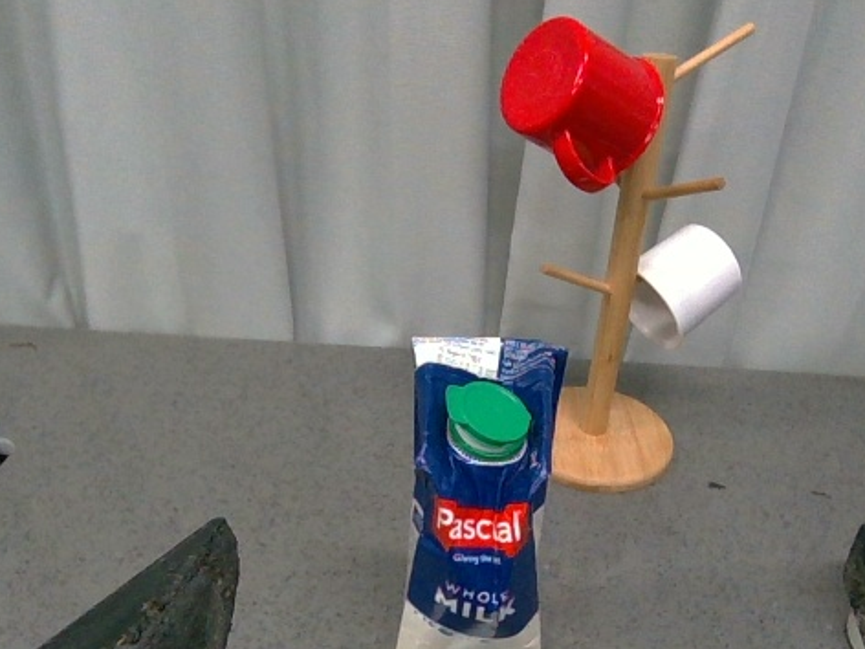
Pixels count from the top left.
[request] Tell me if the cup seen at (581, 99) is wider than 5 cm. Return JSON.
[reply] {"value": true}
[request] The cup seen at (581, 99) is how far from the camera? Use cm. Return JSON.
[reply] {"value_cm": 39.1}
